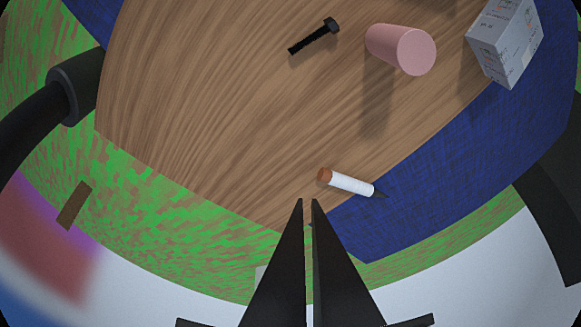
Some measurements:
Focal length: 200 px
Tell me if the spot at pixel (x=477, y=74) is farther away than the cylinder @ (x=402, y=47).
yep
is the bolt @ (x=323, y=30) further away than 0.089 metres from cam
yep
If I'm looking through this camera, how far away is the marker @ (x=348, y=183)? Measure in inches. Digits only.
8.9
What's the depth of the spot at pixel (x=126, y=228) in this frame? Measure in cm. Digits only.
179.9
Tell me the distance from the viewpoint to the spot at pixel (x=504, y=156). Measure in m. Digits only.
0.224
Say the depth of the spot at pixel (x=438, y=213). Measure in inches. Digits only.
12.5
